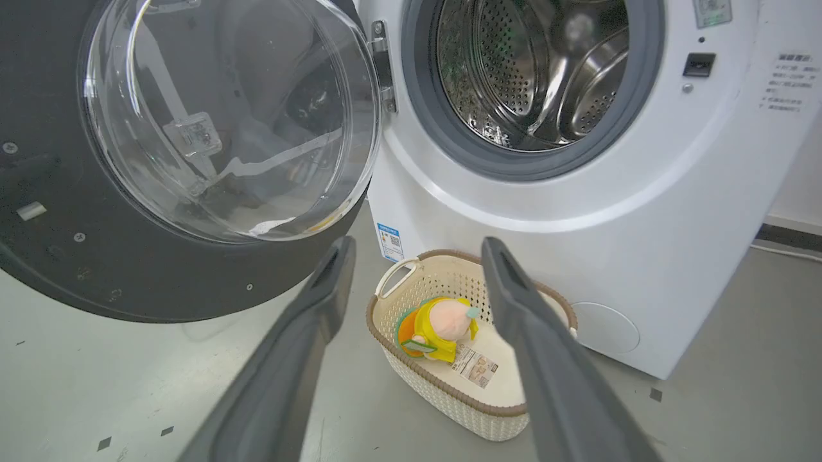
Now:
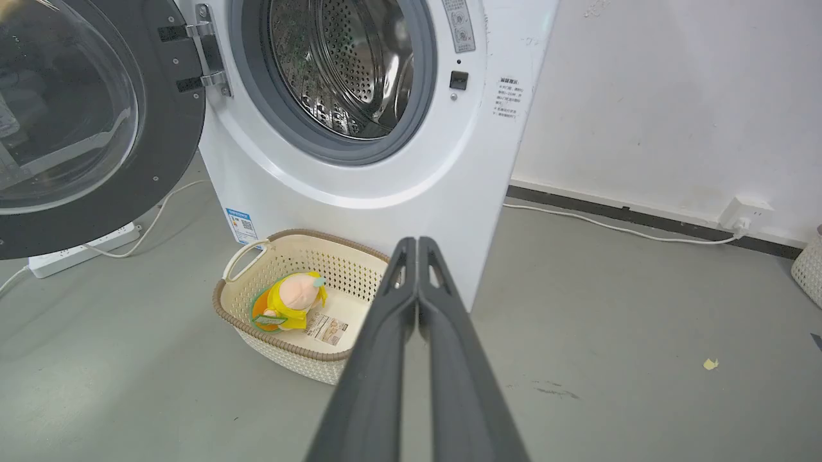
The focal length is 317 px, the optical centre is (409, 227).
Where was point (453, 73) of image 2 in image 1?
[691, 56]
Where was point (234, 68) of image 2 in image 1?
[402, 83]
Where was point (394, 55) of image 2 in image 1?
[562, 59]
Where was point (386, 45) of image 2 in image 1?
[553, 48]
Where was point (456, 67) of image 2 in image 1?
[696, 48]
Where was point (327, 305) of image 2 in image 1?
[475, 339]
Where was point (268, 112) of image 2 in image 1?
[432, 126]
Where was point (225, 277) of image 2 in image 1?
[377, 293]
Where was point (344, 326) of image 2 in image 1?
[493, 366]
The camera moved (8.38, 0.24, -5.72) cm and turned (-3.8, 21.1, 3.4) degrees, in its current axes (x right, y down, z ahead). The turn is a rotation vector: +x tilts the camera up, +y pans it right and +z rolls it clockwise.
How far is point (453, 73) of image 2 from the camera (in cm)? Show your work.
Match in image 1: (691, 56)
Lens distortion: too large to triangulate
Depth ~ 41.4 cm
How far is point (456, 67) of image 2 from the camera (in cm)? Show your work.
Match in image 1: (696, 48)
Lens distortion: too large to triangulate
Depth ~ 41.0 cm
